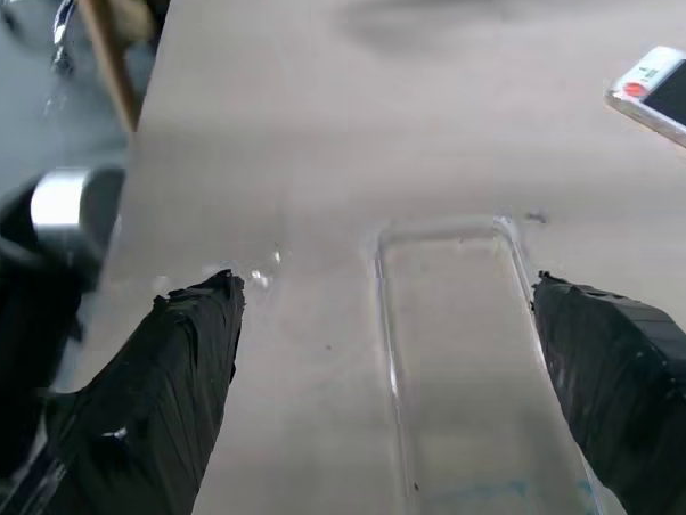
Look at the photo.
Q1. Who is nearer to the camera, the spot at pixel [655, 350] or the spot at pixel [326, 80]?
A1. the spot at pixel [655, 350]

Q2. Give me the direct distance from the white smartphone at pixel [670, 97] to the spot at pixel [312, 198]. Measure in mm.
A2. 175 mm

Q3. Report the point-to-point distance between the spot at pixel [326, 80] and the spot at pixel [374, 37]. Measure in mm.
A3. 44 mm

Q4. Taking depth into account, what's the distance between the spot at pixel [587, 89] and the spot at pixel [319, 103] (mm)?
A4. 137 mm

